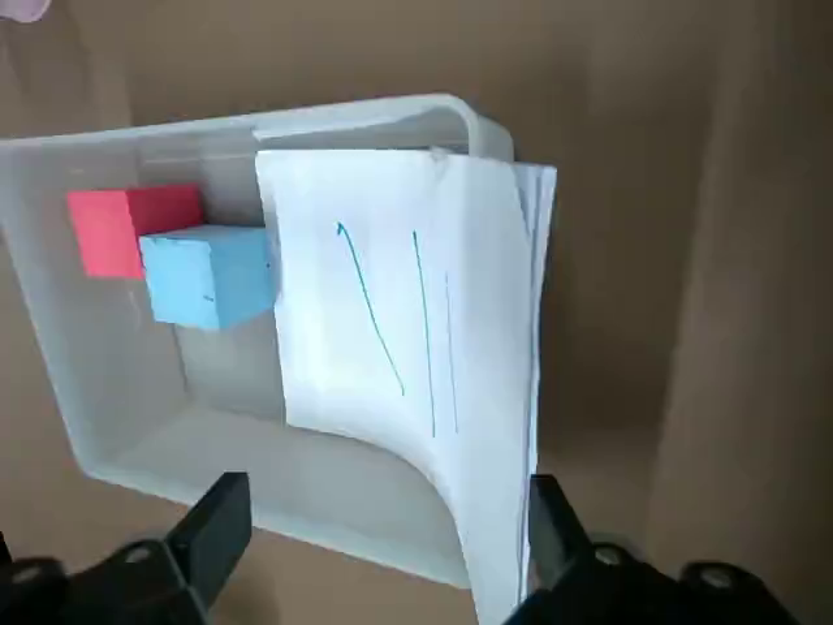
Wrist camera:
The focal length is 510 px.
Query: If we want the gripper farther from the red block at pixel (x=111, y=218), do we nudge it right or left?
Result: Right
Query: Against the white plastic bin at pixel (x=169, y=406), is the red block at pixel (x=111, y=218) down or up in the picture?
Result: Up
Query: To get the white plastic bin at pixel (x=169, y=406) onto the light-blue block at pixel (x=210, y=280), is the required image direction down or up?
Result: Up
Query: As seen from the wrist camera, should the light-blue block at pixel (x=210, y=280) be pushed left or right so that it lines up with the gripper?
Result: Right
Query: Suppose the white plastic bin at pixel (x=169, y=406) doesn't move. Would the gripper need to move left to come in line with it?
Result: Yes
